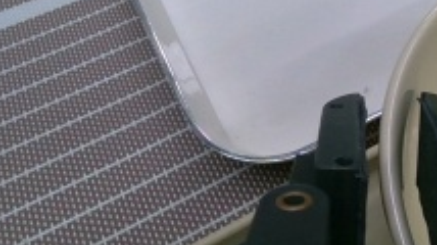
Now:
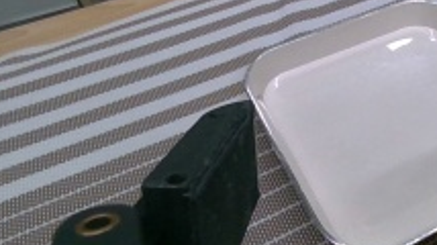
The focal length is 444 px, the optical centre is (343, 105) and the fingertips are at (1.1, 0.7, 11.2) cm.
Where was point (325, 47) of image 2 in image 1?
out of view
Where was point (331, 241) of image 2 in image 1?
[214, 150]
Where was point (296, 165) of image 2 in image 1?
[180, 57]
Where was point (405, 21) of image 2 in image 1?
out of view
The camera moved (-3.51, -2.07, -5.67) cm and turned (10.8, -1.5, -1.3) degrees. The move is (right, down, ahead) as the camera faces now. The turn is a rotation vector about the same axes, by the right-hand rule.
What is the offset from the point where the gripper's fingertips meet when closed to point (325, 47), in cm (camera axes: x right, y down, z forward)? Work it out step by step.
In image 1: out of view, so can't triangulate
Depth ≈ 29.3 cm
Right of the camera = (x − centre x) × depth ÷ focal length = (325 − 343) × 29.3 ÷ 444 = -1.2 cm
Down from the camera = (y − centre y) × depth ÷ focal length = (47 − 105) × 29.3 ÷ 444 = -3.8 cm
From the fingertips = (right, down, depth) − fingertips = (-1.2, -3.8, 29.3) − (1.1, 0.7, 11.2) = (-2.3, -4.5, 18.1) cm
Between the fingers? no
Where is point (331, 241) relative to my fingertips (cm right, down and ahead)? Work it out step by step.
In image 1: (214, 150)
Lens distortion: small
With the camera's turn undone = (214, 150) rotated by (-10.8, 1.5, 1.3) degrees = (220, 234)
Disparity in x = 220 − 331 = -111 px
Pixels from centre = 220 − 343 = -123 px
Depth = (focal length × move right − pixels from centre × move ahead) ÷ disparity = (444 × (-3.51) − (-123) × (-5.67)) ÷ (-111) = (-1558.44 − 697.41) ÷ (-111) = -2255.85 ÷ (-111) = 20.3 cm
Right of the camera = (x − centre x) × depth ÷ focal length = (331 − 343) × 20.3 ÷ 444 = -0.5 cm
Down from the camera = (y − centre y) × depth ÷ focal length = (241 − 105) × 20.3 ÷ 444 = 6.2 cm
From the fingertips = (right, down, depth) − fingertips = (-0.5, 6.2, 20.3) − (1.1, 0.7, 11.2) = (-1.6, 5.5, 9.1) cm
Between the fingers? no
